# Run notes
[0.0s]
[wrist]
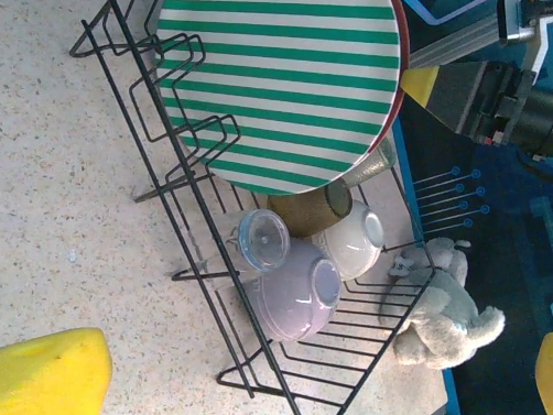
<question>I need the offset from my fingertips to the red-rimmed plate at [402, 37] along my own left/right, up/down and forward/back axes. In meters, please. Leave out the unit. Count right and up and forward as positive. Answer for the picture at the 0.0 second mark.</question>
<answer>0.067, 0.028, 0.315</answer>
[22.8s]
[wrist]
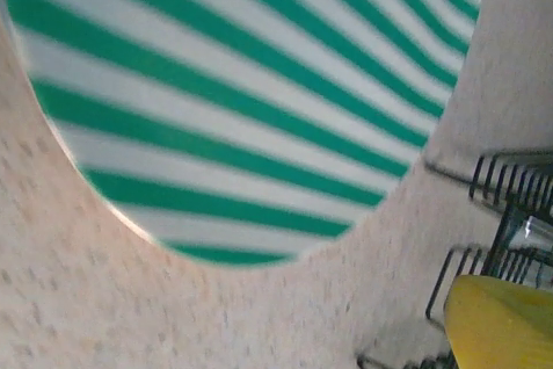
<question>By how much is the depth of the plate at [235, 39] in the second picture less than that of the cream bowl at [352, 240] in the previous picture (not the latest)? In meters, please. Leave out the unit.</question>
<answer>0.378</answer>
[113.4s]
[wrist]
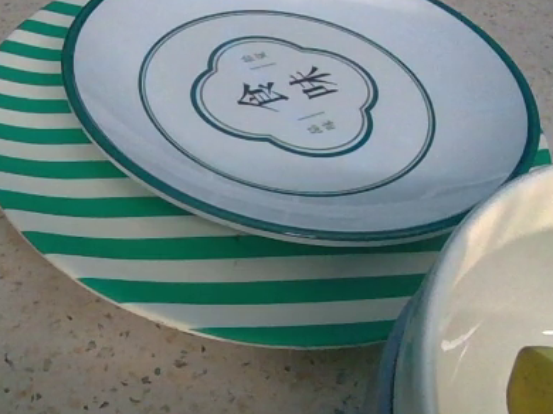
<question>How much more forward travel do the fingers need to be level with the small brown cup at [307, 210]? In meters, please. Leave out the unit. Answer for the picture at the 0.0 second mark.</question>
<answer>0.351</answer>
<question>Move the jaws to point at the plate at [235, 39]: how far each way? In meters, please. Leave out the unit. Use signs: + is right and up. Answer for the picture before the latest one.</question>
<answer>0.005, 0.030</answer>
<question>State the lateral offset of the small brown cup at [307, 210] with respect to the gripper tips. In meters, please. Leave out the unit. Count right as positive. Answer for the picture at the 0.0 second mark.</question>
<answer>-0.016</answer>
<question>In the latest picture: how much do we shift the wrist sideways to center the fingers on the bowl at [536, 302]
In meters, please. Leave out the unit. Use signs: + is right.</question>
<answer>0.081</answer>
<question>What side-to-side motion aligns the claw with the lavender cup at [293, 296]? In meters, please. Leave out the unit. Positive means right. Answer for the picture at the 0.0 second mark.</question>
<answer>-0.028</answer>
